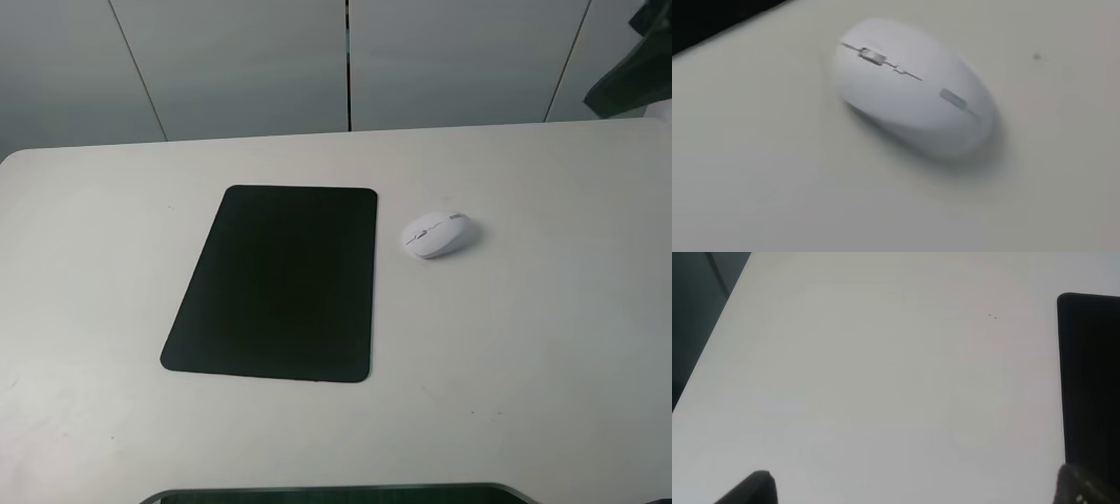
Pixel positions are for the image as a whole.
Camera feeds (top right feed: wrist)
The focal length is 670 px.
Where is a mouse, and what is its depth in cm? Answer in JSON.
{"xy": [912, 86], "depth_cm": 40.1}
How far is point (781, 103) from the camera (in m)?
0.412
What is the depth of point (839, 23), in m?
0.432
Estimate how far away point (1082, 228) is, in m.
0.448
